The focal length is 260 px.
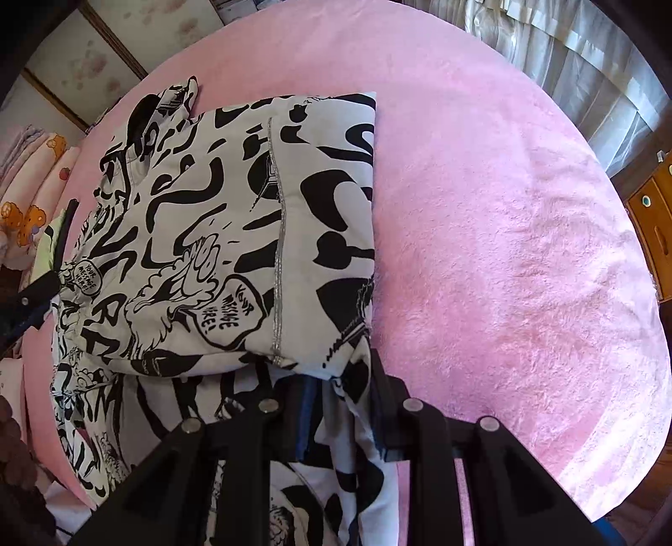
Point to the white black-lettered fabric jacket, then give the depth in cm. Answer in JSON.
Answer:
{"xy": [234, 235], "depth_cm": 18.1}

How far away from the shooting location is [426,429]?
67mm

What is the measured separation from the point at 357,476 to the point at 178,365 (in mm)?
140

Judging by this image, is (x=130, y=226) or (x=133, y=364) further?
(x=130, y=226)

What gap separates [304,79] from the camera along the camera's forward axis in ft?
0.80

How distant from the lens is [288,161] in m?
0.18

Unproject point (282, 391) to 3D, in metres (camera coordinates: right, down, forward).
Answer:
(-0.020, 0.038, 0.089)

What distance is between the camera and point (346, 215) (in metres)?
0.16

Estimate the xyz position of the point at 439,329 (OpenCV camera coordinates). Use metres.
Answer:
(0.068, 0.027, 0.162)

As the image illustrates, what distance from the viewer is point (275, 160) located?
18.3 cm

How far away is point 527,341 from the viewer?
144mm

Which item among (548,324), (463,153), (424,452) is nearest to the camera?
(424,452)

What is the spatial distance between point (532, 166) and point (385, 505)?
0.30 metres

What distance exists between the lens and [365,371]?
10.3cm

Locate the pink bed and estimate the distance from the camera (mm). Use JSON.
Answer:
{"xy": [504, 252], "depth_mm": 163}

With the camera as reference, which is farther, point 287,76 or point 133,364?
point 287,76

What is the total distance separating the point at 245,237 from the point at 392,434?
0.520 ft

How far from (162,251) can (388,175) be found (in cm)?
21.7

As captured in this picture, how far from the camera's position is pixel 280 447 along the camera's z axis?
0.220 feet
